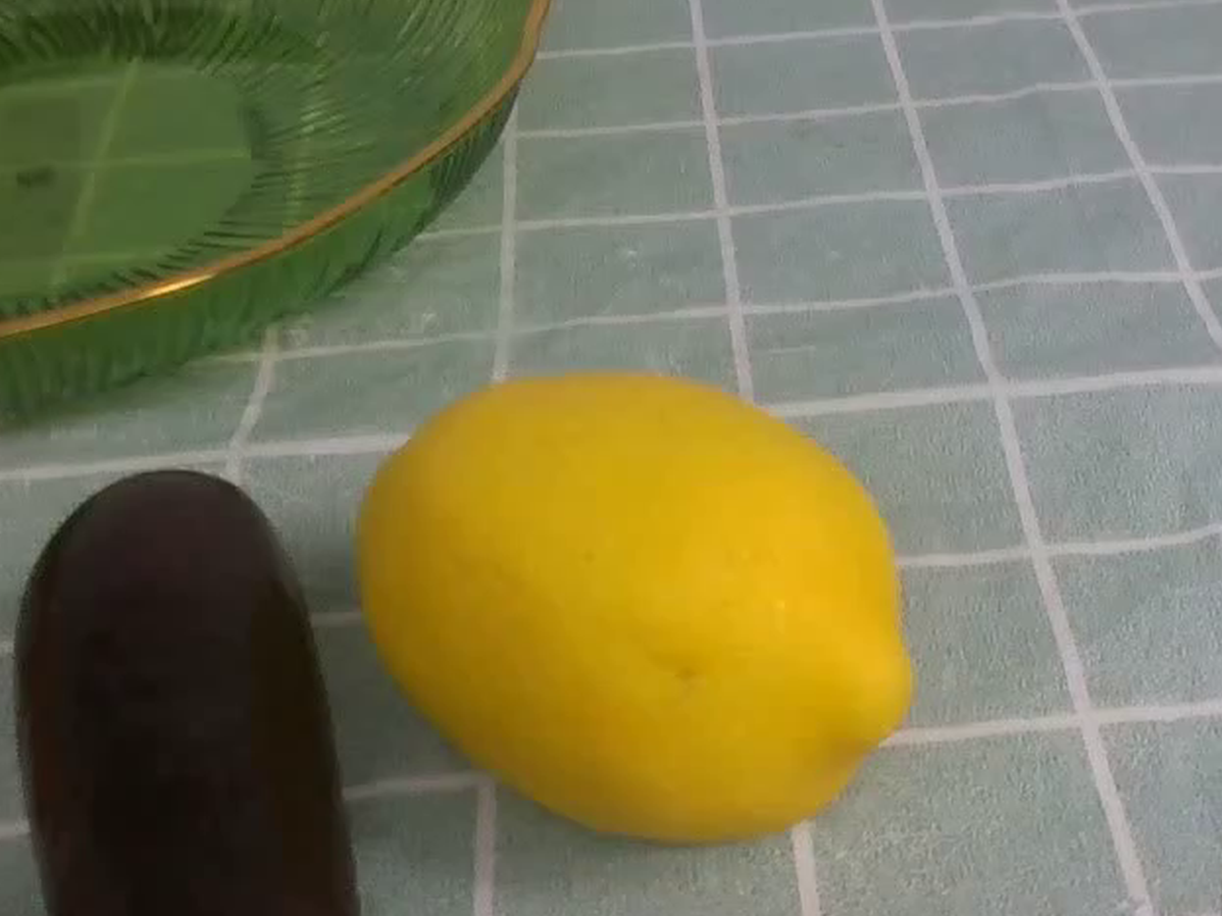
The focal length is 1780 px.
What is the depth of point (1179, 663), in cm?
29.8
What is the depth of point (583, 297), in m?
0.38
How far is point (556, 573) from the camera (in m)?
0.24
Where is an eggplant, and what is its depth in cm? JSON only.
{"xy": [185, 816], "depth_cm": 21.8}
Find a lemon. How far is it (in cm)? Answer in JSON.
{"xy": [626, 603], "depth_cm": 23.5}
